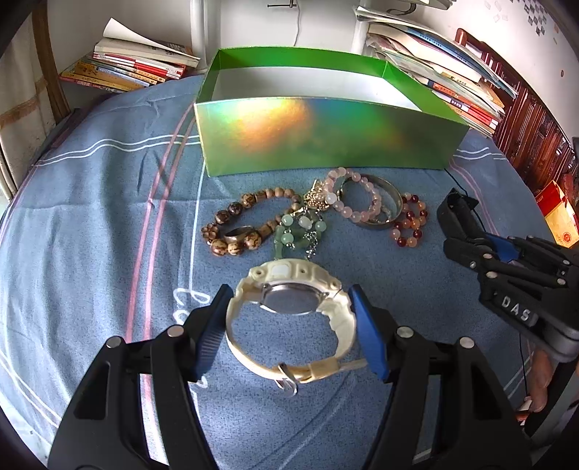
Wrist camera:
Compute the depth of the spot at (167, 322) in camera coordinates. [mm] 119 mm
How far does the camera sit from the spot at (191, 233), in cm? 15.6 cm
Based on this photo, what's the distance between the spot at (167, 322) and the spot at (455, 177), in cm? 33.4 cm
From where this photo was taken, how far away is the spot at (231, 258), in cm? 14.8 cm
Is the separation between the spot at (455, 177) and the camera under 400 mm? Yes
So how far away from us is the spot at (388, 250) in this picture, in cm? 16.2 cm
